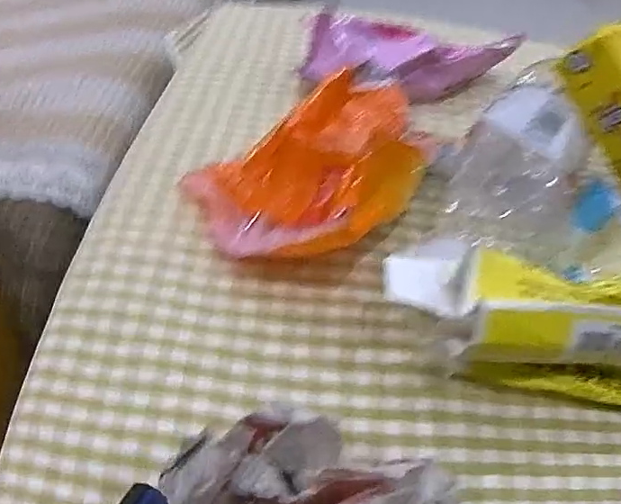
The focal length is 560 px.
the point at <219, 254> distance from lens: 25.6 cm
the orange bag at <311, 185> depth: 23.9 cm
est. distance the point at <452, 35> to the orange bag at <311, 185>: 26.7 cm
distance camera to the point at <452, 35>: 42.7 cm
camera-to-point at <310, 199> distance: 23.7 cm
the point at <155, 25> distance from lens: 55.9 cm
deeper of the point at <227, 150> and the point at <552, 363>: the point at <227, 150>
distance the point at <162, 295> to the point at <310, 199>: 7.7 cm
